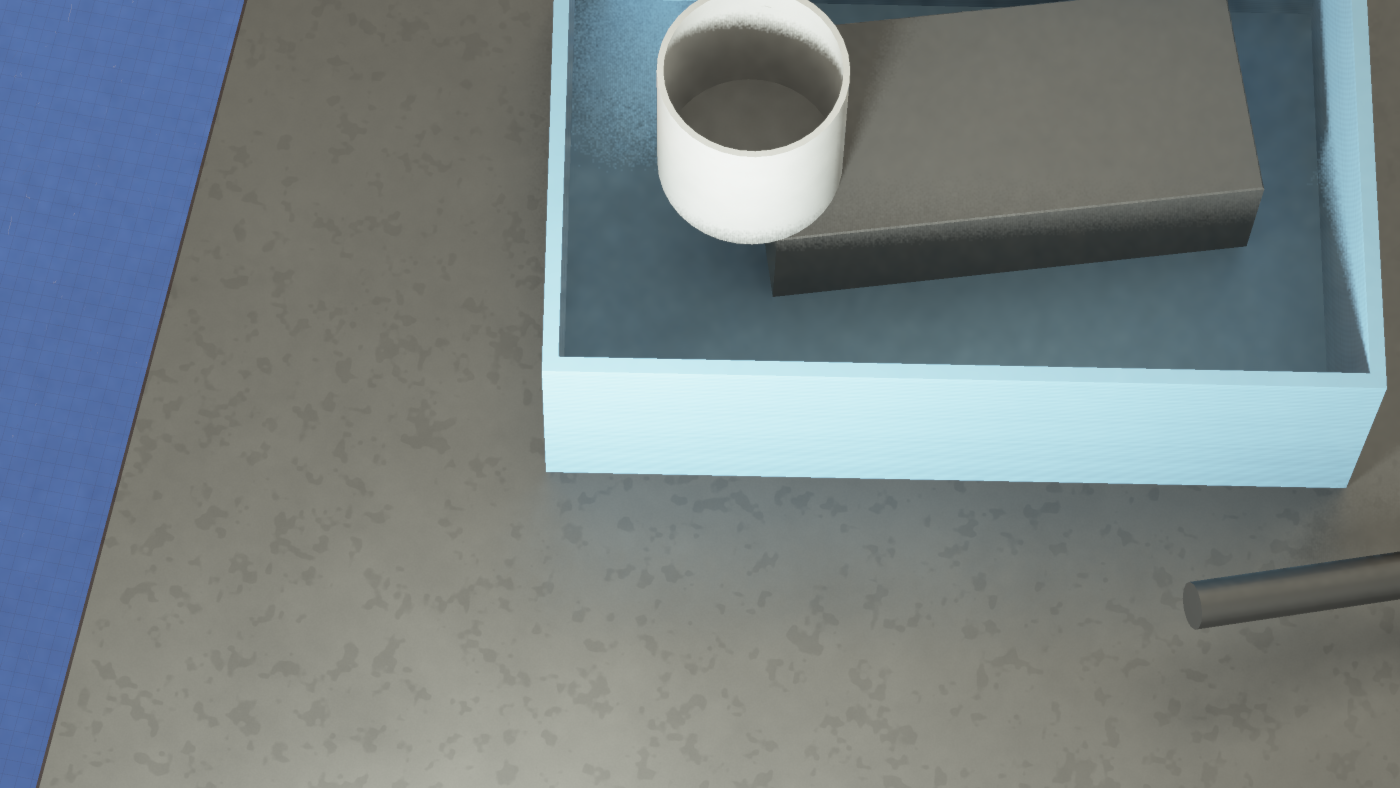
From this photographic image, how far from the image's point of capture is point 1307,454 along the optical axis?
6.666ft

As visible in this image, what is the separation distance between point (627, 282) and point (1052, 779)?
0.318 m

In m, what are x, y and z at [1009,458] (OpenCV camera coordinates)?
(0.145, 0.030, 2.042)

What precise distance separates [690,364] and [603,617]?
5.82 inches

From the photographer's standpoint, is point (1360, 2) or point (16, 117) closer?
point (1360, 2)

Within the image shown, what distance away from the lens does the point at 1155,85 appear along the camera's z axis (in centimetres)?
207.6

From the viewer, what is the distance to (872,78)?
2.075m

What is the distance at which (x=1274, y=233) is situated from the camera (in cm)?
211.8

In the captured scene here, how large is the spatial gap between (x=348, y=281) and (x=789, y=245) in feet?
0.720

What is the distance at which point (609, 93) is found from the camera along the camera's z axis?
2142mm

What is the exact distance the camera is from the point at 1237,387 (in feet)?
6.433

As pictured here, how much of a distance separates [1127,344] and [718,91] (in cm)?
23.2

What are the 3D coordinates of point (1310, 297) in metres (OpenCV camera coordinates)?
(0.295, -0.047, 2.105)

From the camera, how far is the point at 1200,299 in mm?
2103

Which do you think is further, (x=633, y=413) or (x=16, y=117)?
(x=16, y=117)

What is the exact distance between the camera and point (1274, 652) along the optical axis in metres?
2.036

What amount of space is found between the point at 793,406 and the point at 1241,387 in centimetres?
20.3

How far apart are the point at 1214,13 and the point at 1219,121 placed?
58 millimetres

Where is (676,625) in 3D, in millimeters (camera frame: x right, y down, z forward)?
(-11, 108, 2036)

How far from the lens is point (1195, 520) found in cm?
206.1
